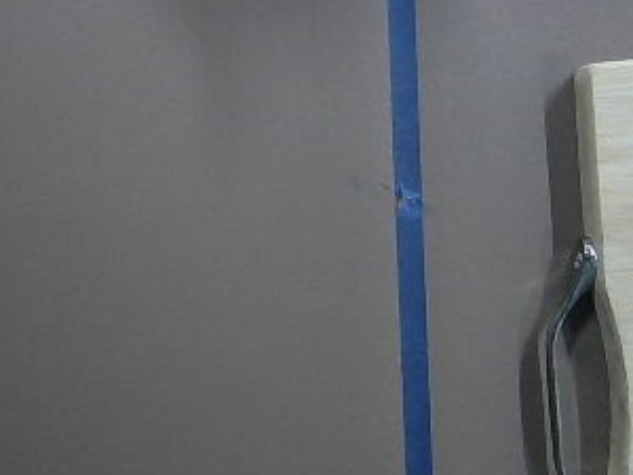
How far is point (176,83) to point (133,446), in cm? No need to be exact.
13 centimetres
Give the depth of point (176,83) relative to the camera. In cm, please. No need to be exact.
36 centimetres
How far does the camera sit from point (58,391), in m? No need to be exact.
0.36 metres
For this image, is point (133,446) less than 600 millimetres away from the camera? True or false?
true
